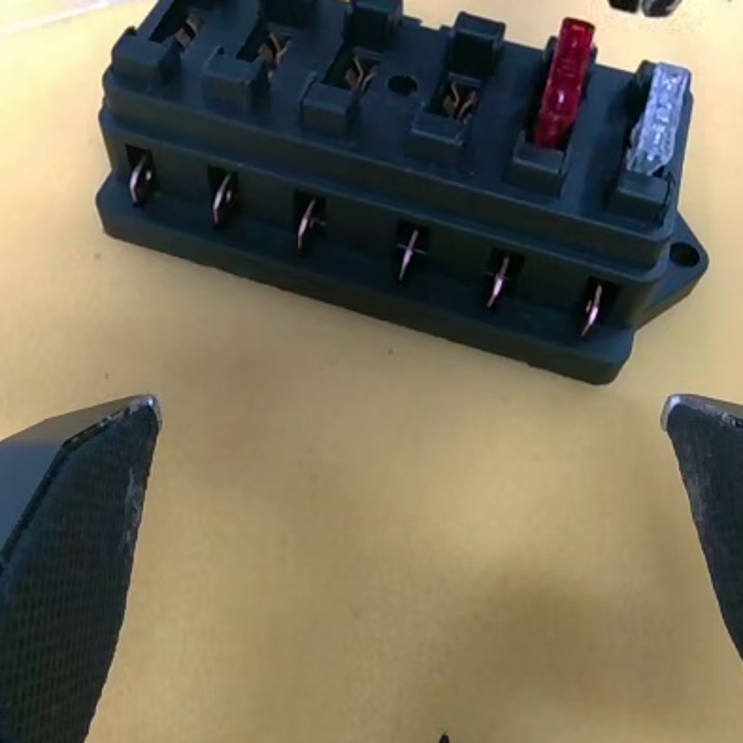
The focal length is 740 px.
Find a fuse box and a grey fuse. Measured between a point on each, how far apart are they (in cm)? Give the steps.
Fuse box: pixel (391, 178), depth ≈ 11.2 cm
Grey fuse: pixel (655, 114), depth ≈ 11.0 cm
Gap in the image plane ≈ 4.1 cm
Depth gap = 11.2 − 11.0 = 0.2 cm
Straight-line distance = √(gap in the image plane² + depth gap²) = √(4.1² + 0.2²) = 4.1 cm
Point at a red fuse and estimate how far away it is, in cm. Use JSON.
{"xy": [568, 83], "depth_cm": 11.4}
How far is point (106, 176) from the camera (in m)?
0.140
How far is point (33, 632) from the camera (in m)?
0.065
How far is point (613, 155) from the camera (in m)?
0.113
